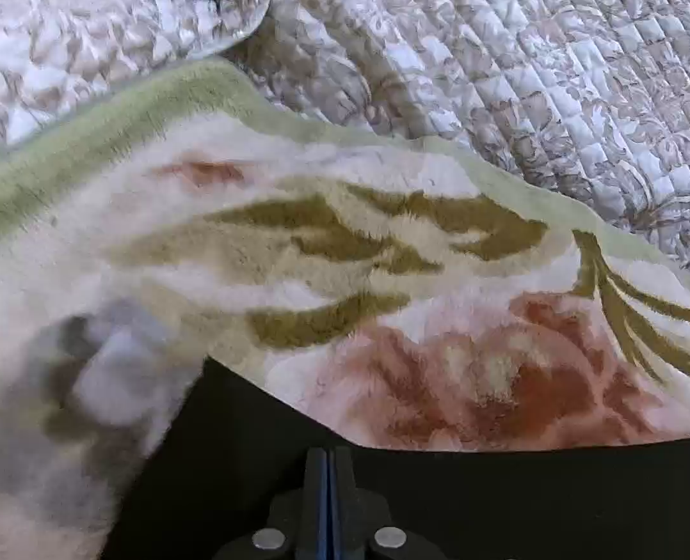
1. Which object, the plush floral blanket seen at (261, 250) or the surface at (490, 177), has more distance to the camera? Answer in JSON.
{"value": "surface at (490, 177)"}
2. What's the camera depth reading for the surface at (572, 398) in m? Answer in JSON.
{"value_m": 0.162}
3. From this vantage point, how far off is the surface at (292, 153) in m? Answer in JSON.
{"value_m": 0.279}
